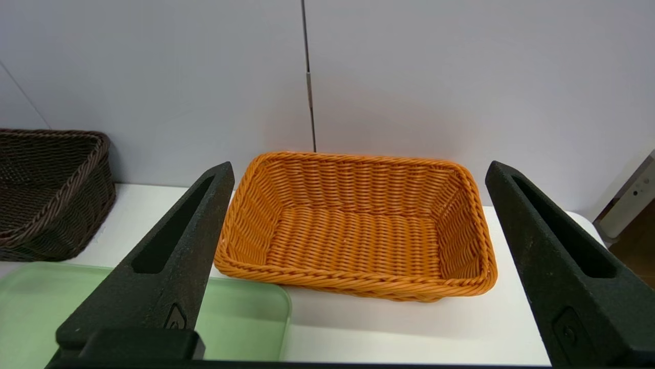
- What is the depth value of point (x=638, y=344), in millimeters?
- 61mm, roughly.
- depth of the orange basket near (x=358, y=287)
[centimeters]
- Close to 32.9cm.
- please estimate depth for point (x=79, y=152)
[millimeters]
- I'd say 500mm.
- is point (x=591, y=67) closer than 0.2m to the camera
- no
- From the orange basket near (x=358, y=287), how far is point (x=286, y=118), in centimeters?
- Straight line: 23.7cm.
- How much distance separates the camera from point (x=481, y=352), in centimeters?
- Its depth is about 35.9cm.
